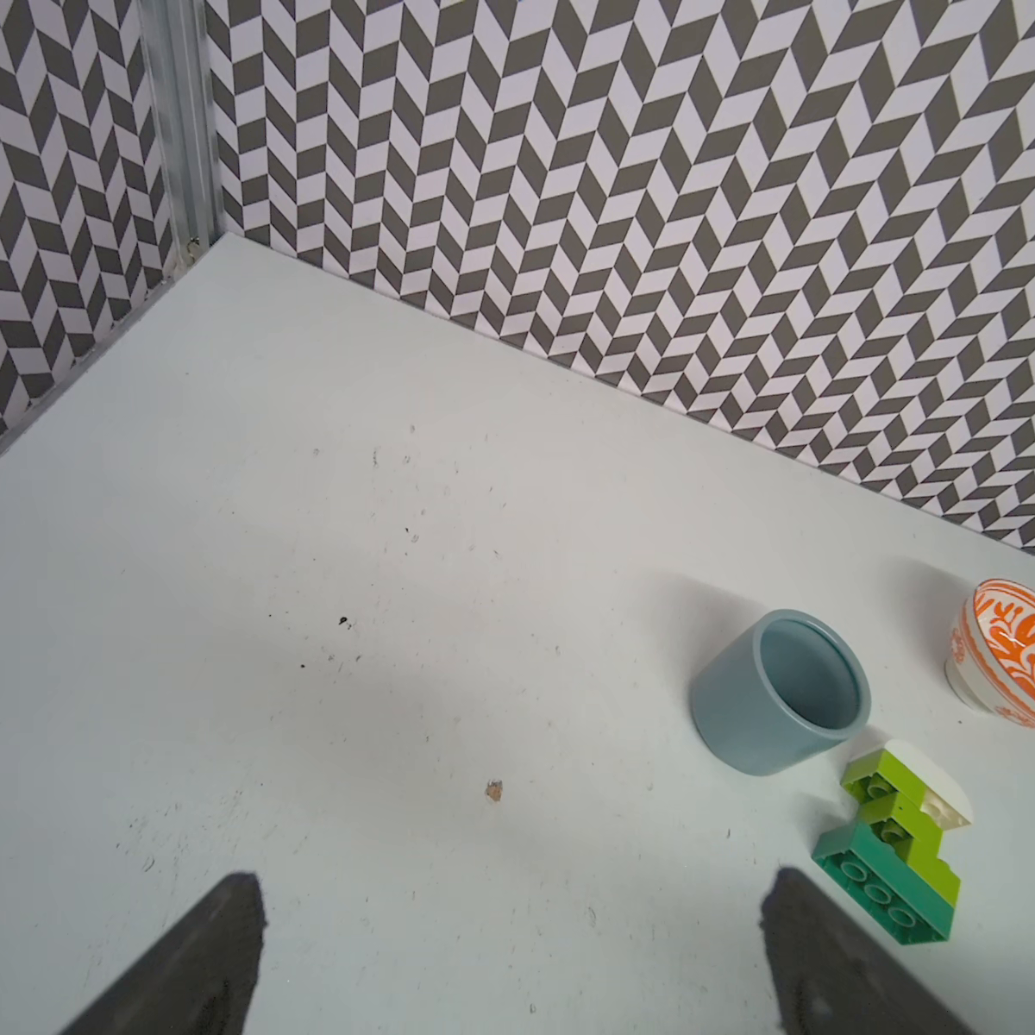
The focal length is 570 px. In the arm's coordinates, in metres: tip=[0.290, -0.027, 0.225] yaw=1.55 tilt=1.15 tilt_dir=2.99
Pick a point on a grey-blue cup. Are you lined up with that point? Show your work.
Grey-blue cup: at (753, 713)
Going straight down, the gripper lands at: (351, 979)
Error right in the picture ≈ 0.204 m
Error up in the picture ≈ 0.119 m
Picture right, in the arm's axes = (cos(yaw), sin(yaw)) = (cos(1.55), sin(1.55)) = (0.021, 1.000)
Picture up, in the arm's axes = (-sin(yaw), cos(yaw)) = (-1.000, 0.021)
Move = error right * picture right + error up * picture up = 0.204 * (0.021, 1.000) + 0.119 * (-1.000, 0.021) = (-0.115, 0.206) m
New position = tip + move = (0.290, -0.027) + (-0.115, 0.206) = (0.175, 0.179) m
Distance to move = sqrt((-0.115)^2 + 0.206^2) = 0.236 m
Lined up (within 0.02 m)? 0.236 >= 0.02, so no
